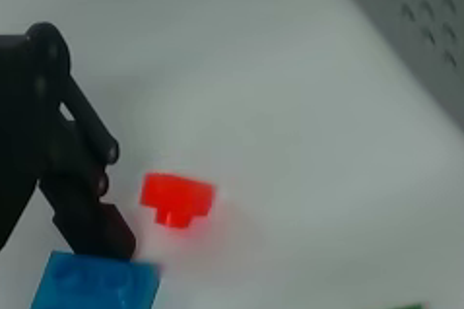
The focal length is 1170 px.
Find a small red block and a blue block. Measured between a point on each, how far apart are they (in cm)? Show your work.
Small red block: at (181, 201), depth ≈ 33.1 cm
Blue block: at (92, 304), depth ≈ 31.9 cm
Difference in the image plane ≈ 3.7 cm
Depth difference = 33.1 - 31.9 = 1.2 cm
Straight-line distance = sqrt(difference in the image plane^2 + depth difference^2) = sqrt(3.7^2 + 1.2^2) = 3.9 cm
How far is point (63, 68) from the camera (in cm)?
29.0
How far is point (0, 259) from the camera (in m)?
0.348
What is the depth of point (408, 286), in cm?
31.1
